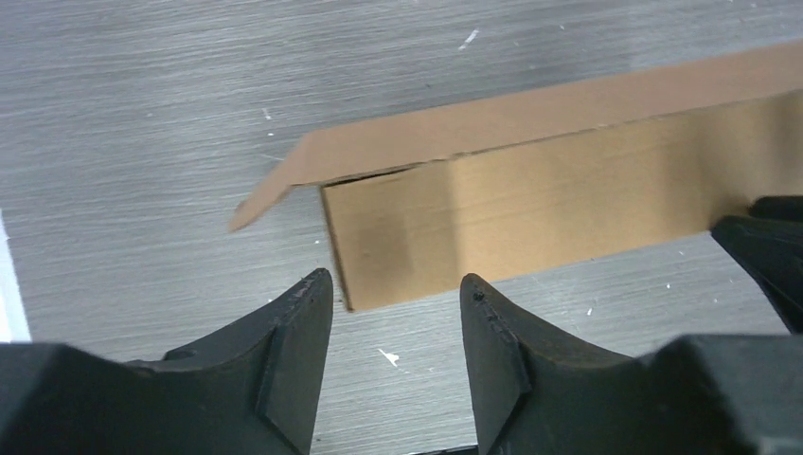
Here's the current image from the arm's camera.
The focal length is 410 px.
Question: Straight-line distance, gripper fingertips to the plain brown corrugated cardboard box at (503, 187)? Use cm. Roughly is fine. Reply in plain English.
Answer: Straight-line range from the fingertips to the plain brown corrugated cardboard box at (503, 187): 7 cm.

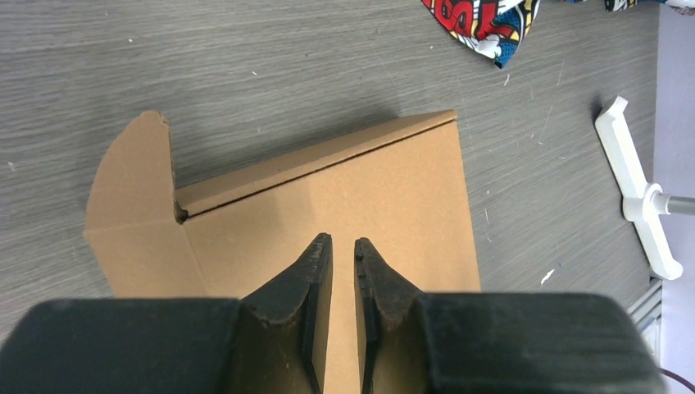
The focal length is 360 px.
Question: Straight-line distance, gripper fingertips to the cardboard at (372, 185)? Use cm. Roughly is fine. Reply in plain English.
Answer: Straight-line range from the fingertips to the cardboard at (372, 185): 7 cm.

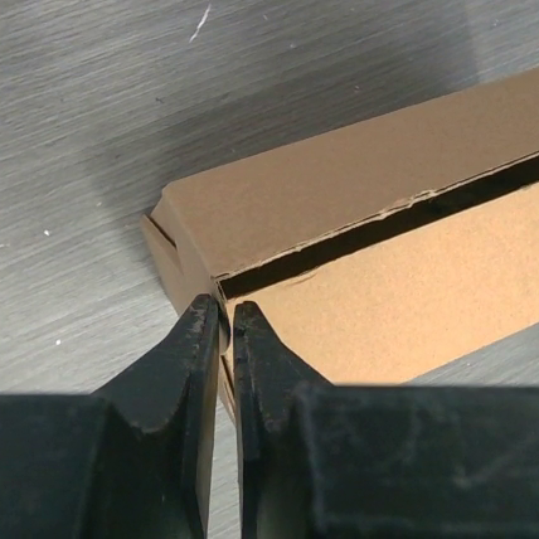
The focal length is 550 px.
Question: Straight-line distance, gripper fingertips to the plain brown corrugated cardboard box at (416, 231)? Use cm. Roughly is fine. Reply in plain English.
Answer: Straight-line range from the fingertips to the plain brown corrugated cardboard box at (416, 231): 8 cm.

